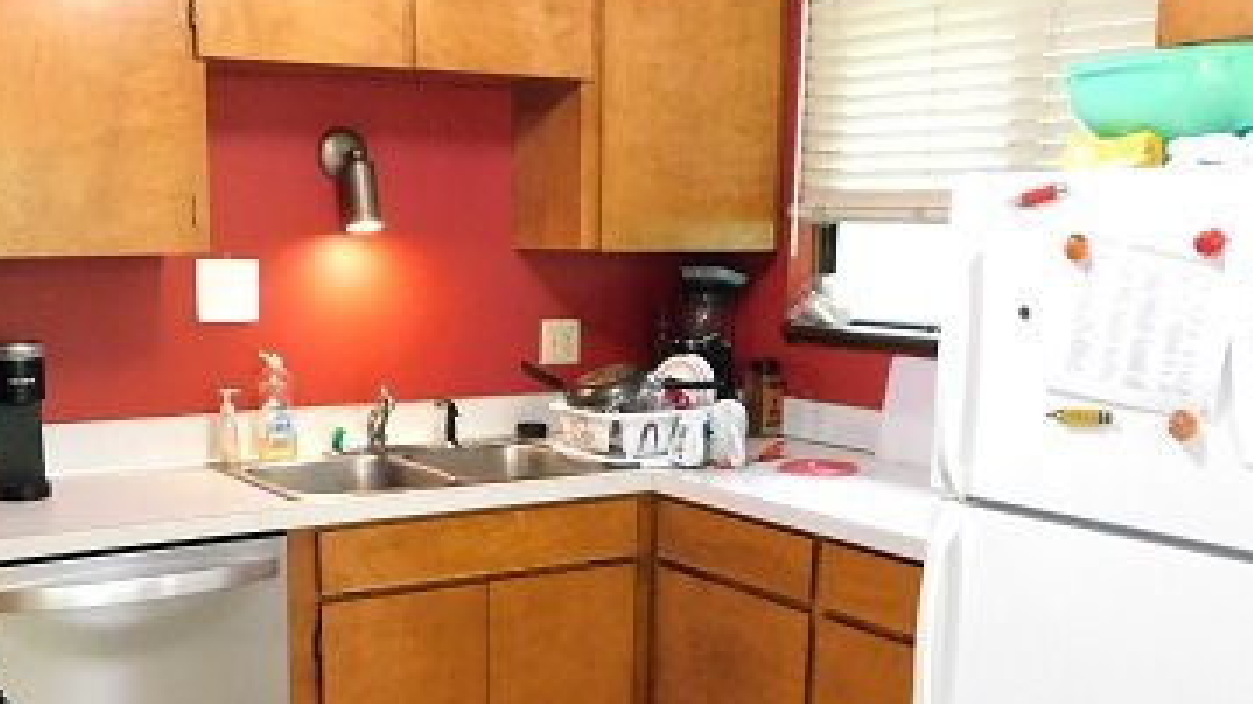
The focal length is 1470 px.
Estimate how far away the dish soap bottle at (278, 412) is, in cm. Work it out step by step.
Edges: (277, 351), (277, 461)
Real size ≈ 24.9 cm
Size in the image = 461 - 351 = 110 px
Depth = focal length · real size / size in the image = 1470 · 24.9 / 110 = 332.8 cm
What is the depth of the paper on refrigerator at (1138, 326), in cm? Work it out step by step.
Edges: (1068, 314), (1227, 346)
Real size ≈ 21.5 cm
Size in the image = √((1227 - 1068)² + (346 - 314)²) = 162 px
Depth = focal length · real size / size in the image = 1470 · 21.5 / 162 = 195.1 cm
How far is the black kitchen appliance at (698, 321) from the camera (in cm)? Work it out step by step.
Edges: (731, 265), (717, 396)
Real size ≈ 33.7 cm
Size in the image = √((731 - 717)² + (396 - 265)²) = 132 px
Depth = focal length · real size / size in the image = 1470 · 33.7 / 132 = 375.3 cm
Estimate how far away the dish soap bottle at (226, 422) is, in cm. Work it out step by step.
Edges: (228, 387), (228, 466)
Real size ≈ 17.7 cm
Size in the image = 466 - 387 = 79 px
Depth = focal length · real size / size in the image = 1470 · 17.7 / 79 = 329.4 cm
